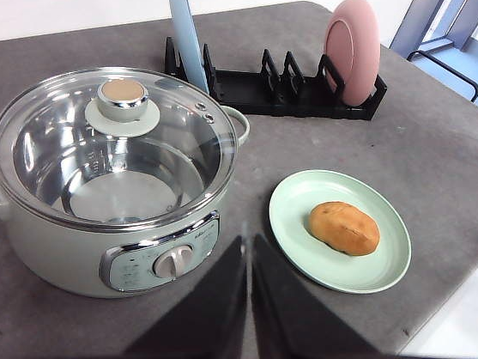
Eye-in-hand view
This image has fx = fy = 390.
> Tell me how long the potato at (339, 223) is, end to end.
0.09 m.
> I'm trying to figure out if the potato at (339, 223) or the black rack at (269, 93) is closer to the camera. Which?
Should be the potato.
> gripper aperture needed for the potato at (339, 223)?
Best guess: 0.06 m.
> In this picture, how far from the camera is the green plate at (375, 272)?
I'd say 0.52 m.
